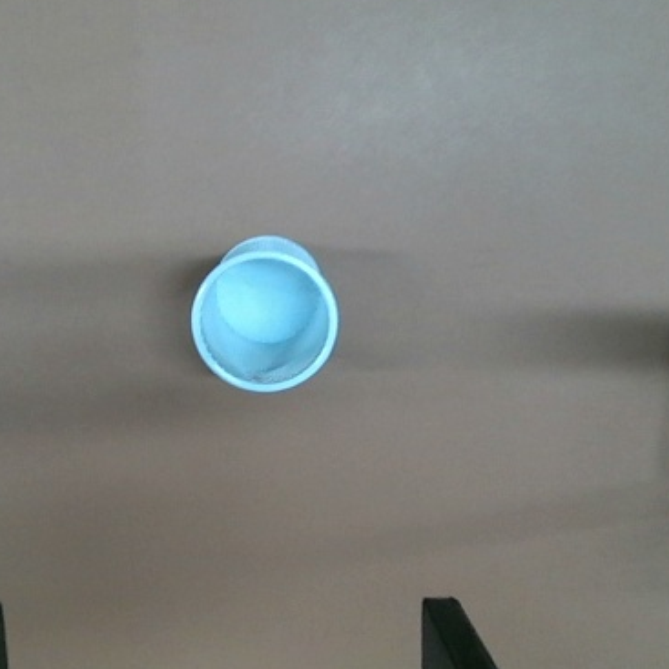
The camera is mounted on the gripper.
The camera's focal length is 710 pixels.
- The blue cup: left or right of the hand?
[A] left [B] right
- [B] right
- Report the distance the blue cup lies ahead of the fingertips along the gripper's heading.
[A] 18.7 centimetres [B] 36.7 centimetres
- [B] 36.7 centimetres
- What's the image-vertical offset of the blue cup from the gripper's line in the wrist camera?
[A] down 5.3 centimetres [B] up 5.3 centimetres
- [B] up 5.3 centimetres
